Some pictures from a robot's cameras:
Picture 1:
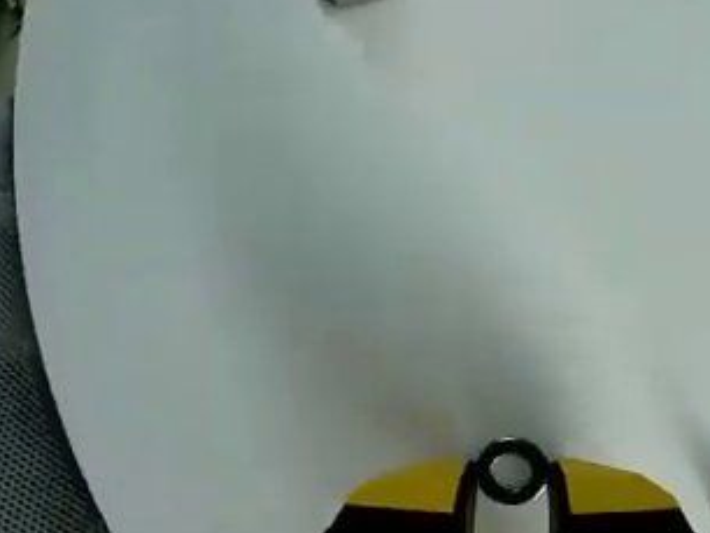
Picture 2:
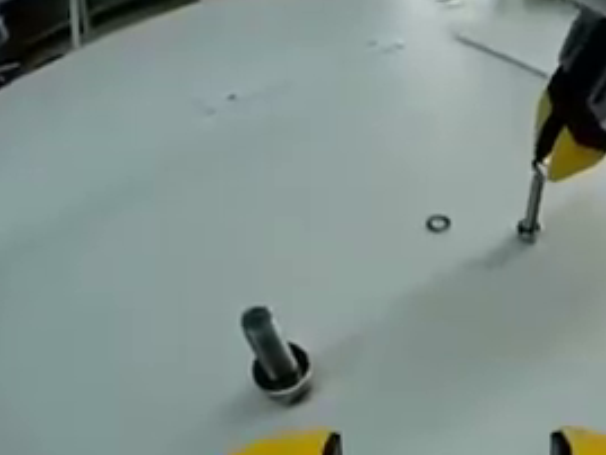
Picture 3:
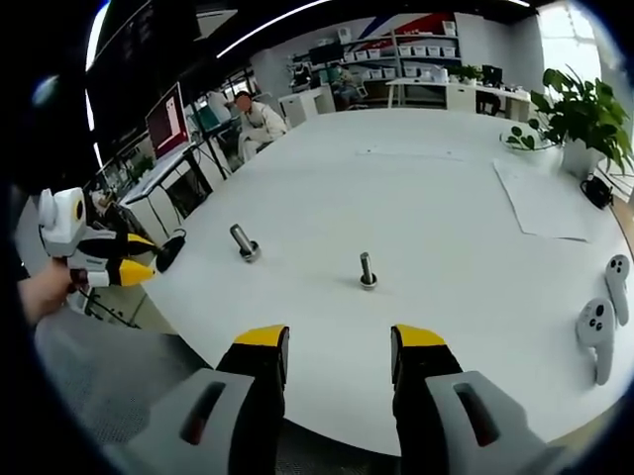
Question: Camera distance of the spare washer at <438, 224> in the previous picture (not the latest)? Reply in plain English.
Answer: Depth: 36.9 cm.

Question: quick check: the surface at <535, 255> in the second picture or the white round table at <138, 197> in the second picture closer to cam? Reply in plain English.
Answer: It looks like the surface at <535, 255> in the second picture is nearer.

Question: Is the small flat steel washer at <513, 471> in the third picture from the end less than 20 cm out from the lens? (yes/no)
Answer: yes

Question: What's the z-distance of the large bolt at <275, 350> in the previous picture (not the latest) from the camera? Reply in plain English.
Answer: Roughly 25.6 cm from the viewpoint.

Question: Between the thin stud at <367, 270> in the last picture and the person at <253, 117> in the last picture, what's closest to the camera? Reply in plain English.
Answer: The thin stud is closer to the camera.

